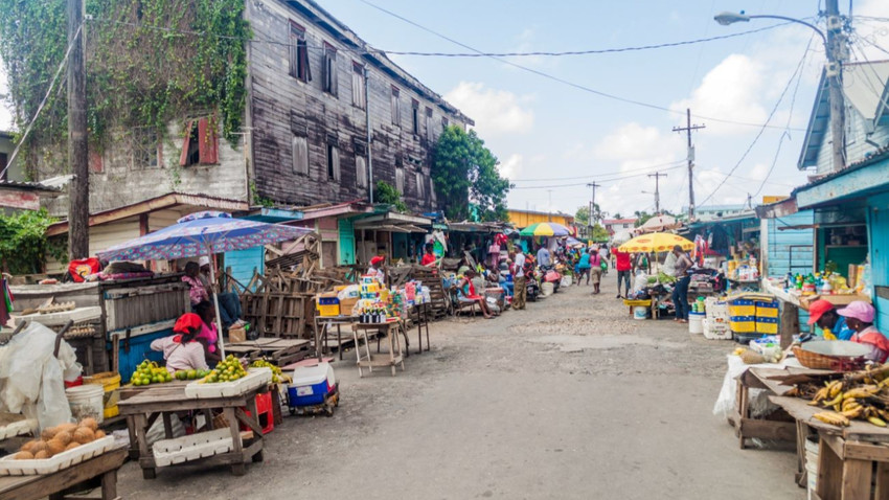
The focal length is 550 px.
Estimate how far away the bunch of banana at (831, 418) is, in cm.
382.2
